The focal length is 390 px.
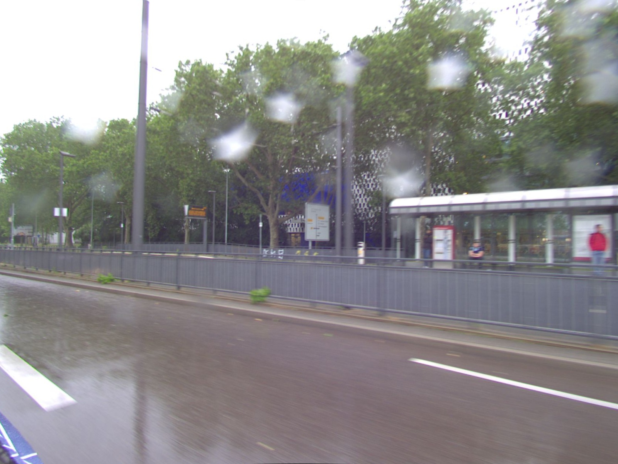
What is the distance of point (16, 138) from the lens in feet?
203

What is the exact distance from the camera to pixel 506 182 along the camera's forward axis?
1048 inches

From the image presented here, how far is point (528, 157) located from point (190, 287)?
22.7 meters

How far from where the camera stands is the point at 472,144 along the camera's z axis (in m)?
34.8

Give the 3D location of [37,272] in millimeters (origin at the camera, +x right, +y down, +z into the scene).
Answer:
(-10783, 1561, 15115)

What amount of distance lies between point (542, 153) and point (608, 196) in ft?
43.6

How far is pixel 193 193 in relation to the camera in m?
39.2

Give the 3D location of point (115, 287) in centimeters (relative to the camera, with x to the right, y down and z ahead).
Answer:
(-551, 153, 1089)

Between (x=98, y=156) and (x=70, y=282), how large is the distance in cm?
4410

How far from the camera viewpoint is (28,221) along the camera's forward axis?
74.9 m

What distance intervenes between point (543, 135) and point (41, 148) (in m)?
71.6

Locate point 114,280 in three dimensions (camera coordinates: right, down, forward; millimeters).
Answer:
(-5980, 1453, 11775)

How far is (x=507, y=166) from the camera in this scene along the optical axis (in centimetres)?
2464

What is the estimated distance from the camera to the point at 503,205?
15241mm

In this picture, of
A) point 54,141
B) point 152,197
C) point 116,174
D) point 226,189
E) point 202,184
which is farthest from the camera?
point 54,141

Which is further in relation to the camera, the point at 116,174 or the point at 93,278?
the point at 116,174

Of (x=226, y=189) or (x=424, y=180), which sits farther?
(x=226, y=189)

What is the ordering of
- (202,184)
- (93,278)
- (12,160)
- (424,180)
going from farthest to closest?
(12,160) → (202,184) → (424,180) → (93,278)

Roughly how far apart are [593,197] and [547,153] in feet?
37.4

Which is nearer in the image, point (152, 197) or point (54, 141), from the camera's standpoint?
point (152, 197)

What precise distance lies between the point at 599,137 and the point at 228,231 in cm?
4383

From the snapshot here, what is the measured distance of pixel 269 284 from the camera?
7769 mm

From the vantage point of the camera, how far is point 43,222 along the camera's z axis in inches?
3030
